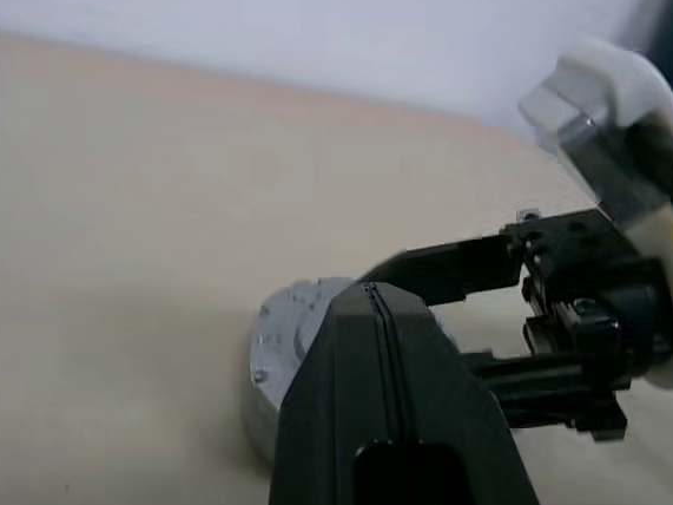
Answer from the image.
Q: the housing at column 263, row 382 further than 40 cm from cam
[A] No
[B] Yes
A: A
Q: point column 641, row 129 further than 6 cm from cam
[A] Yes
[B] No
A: A
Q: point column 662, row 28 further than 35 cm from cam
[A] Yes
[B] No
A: A
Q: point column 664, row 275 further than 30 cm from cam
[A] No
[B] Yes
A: A
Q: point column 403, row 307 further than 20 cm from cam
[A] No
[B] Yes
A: A
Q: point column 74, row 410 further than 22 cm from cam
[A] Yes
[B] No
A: B
